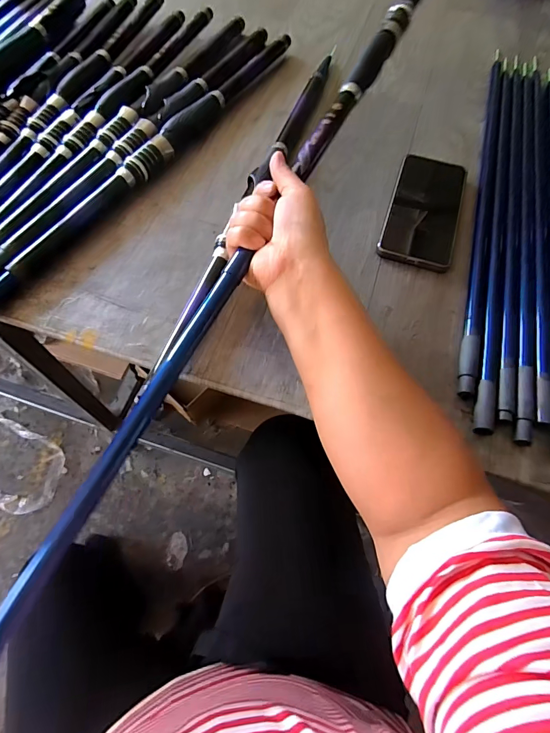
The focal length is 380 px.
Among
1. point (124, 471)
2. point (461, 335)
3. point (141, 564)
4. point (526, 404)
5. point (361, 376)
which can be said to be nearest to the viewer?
point (361, 376)

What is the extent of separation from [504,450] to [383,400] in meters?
0.133

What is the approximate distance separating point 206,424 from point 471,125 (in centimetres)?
93.6

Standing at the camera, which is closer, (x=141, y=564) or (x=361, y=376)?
(x=361, y=376)

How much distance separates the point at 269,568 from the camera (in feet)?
1.457

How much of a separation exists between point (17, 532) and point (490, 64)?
4.695 ft

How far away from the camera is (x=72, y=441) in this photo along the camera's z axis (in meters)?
1.118

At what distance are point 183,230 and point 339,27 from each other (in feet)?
1.626

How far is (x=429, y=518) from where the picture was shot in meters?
0.241

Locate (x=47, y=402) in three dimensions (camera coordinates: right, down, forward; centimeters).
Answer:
(-58.6, 9.4, 98.3)

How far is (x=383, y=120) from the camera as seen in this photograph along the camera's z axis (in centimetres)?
51.4

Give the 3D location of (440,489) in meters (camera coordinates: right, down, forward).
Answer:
(0.103, 0.077, 0.238)

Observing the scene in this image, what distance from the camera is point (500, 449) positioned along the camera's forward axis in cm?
31.2

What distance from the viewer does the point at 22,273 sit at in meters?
0.367

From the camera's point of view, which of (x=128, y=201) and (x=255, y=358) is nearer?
(x=255, y=358)

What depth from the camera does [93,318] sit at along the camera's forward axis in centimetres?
36.3

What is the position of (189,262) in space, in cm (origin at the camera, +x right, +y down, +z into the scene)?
(-8.9, -10.8, 39.6)

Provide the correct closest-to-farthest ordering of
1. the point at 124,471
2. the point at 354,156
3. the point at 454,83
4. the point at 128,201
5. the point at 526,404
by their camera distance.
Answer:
1. the point at 526,404
2. the point at 128,201
3. the point at 354,156
4. the point at 454,83
5. the point at 124,471

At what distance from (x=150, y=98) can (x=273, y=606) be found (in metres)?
0.627

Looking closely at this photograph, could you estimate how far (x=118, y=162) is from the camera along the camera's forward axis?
431mm

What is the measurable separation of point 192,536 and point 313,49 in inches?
41.78

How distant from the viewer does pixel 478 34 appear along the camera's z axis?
0.634 m

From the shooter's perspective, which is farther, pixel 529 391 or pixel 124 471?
pixel 124 471
